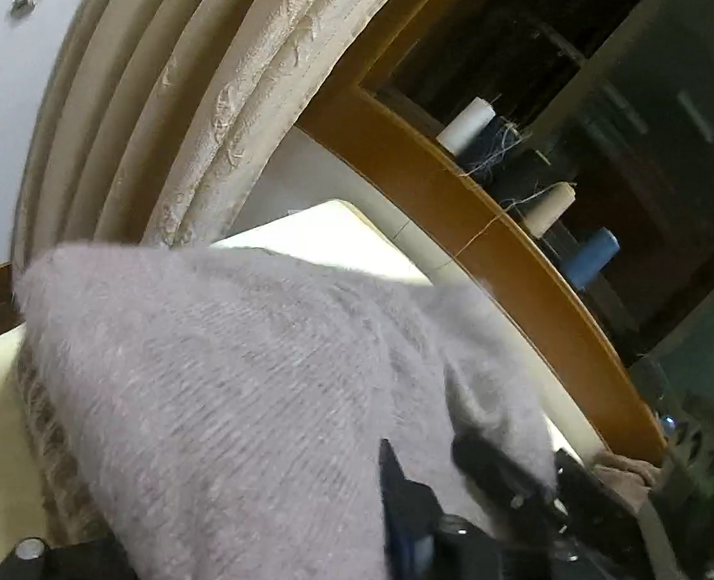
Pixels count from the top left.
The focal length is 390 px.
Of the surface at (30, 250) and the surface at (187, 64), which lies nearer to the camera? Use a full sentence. From the camera's viewpoint, the closer of the surface at (30, 250) and the surface at (187, 64) is the surface at (187, 64).
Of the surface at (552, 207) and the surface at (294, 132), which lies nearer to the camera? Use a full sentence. From the camera's viewpoint, the closer of the surface at (552, 207) and the surface at (294, 132) is the surface at (552, 207).
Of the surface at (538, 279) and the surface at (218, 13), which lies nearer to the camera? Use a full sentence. From the camera's viewpoint, the closer of the surface at (538, 279) and the surface at (218, 13) is the surface at (218, 13).
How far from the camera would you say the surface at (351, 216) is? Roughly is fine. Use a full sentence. The distance from the camera to the surface at (351, 216) is 23 in.
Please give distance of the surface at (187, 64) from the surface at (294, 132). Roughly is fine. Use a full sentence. The distance separating the surface at (187, 64) and the surface at (294, 132) is roughly 8 in.
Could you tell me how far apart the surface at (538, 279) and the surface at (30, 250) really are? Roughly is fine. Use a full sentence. Between the surface at (538, 279) and the surface at (30, 250), the distance is 42 in.
